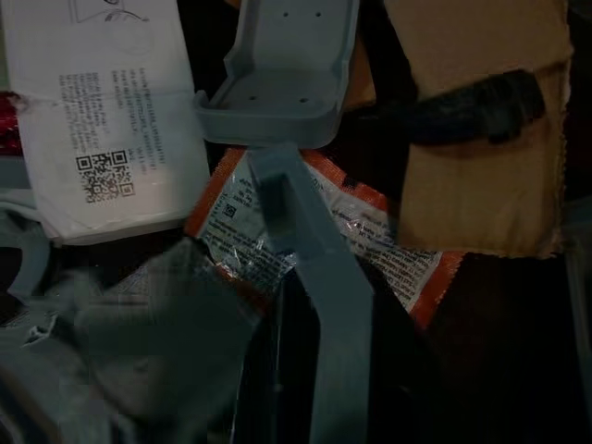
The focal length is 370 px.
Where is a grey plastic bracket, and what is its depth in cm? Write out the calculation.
Location: (270, 64)
Endpoints: (225, 65), (348, 77)
Size in pixels = sqrt((348 - 225)^2 + (77 - 65)^2) = 124 px
Real size ≈ 5.3 cm
Depth = focal length * real size / size in pixels = 370 * 5.3 / 124 = 15.8 cm
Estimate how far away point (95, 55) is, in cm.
15.6
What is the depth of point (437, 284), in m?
0.139
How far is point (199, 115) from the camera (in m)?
0.142
